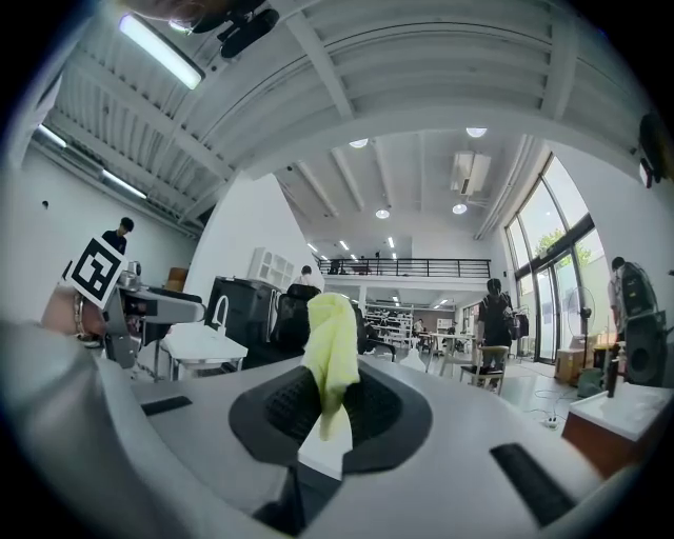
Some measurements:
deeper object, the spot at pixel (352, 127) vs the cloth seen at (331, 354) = The spot at pixel (352, 127).
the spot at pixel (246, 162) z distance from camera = 1.6 m.
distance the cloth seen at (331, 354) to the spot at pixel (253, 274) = 3.0 m.
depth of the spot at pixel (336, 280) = 6.9 m.
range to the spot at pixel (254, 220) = 2.7 m.
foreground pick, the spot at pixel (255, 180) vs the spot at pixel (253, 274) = The spot at pixel (255, 180).
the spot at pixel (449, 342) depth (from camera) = 1.7 m.
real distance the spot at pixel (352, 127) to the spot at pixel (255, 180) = 1.4 m.
